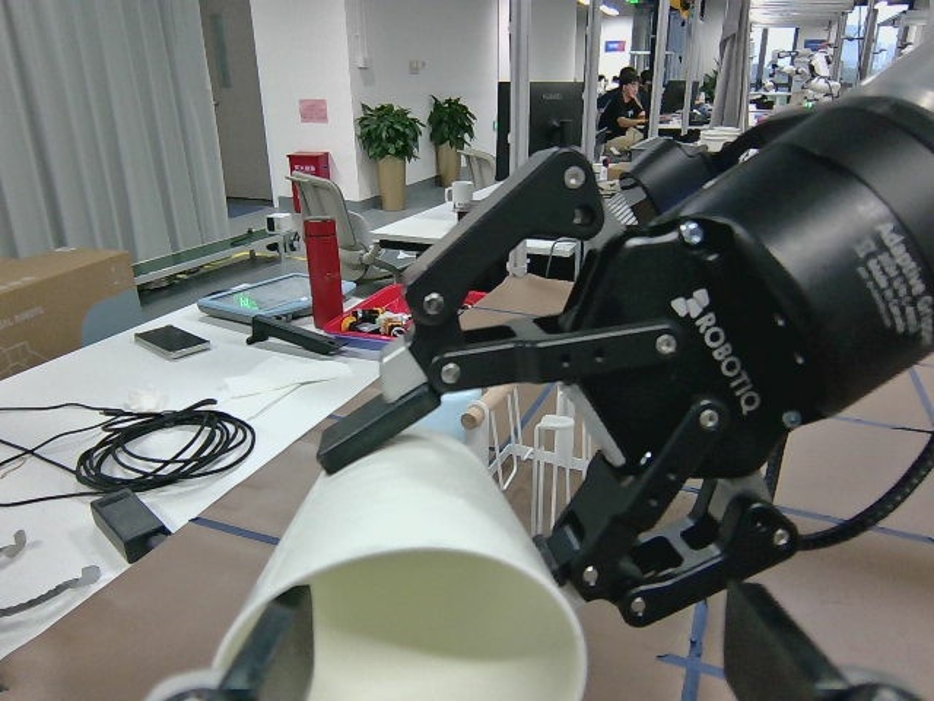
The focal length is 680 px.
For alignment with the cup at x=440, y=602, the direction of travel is left.
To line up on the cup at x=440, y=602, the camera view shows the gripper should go down.
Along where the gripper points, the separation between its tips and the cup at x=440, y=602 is 20 mm.
